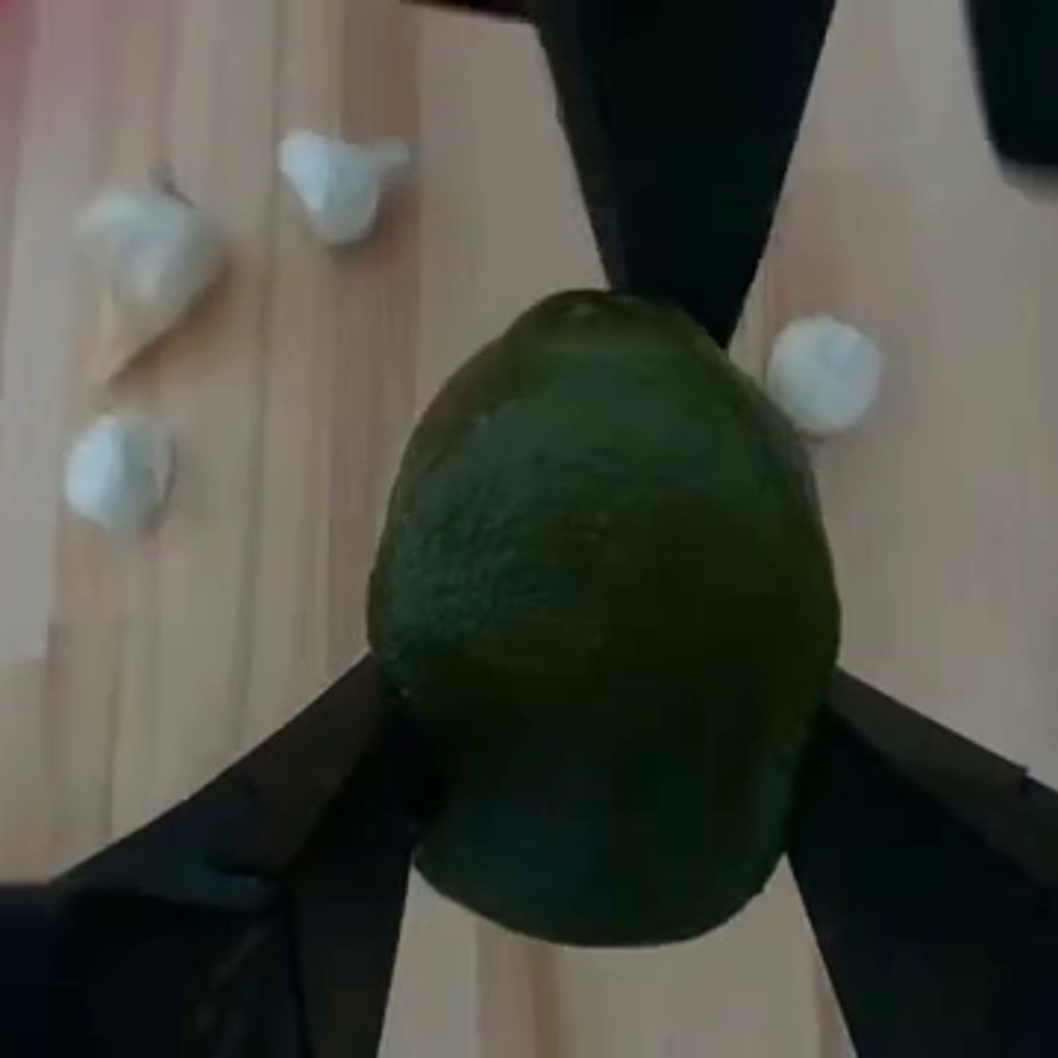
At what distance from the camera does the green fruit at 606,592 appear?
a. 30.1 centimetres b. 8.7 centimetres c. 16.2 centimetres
b
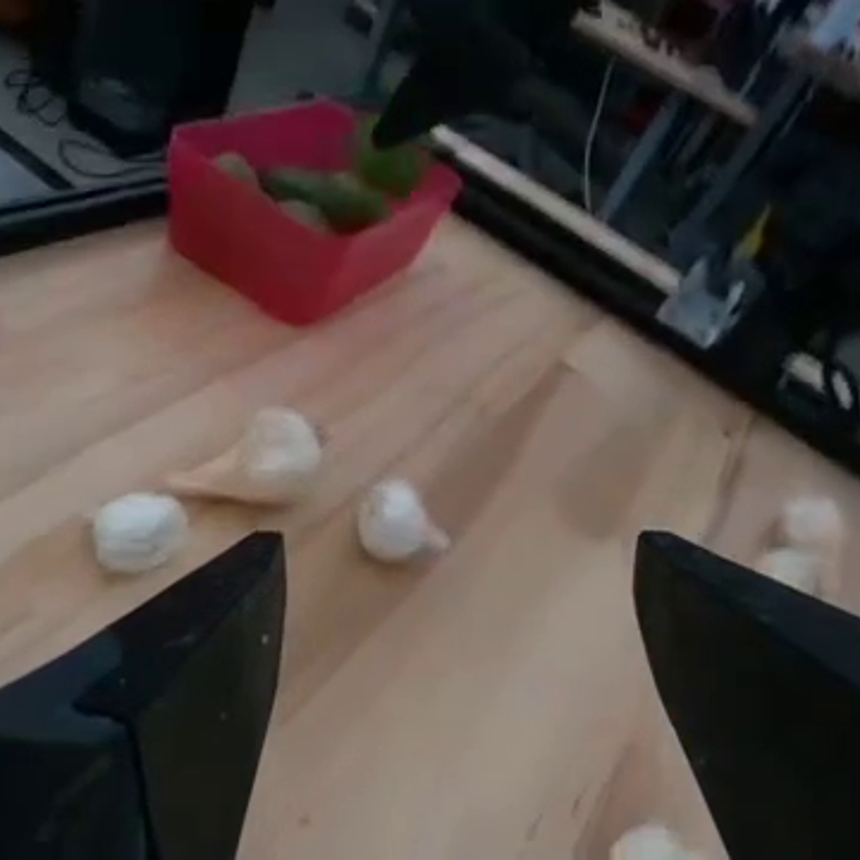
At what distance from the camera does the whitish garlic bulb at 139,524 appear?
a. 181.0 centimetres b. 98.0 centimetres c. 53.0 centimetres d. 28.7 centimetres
d
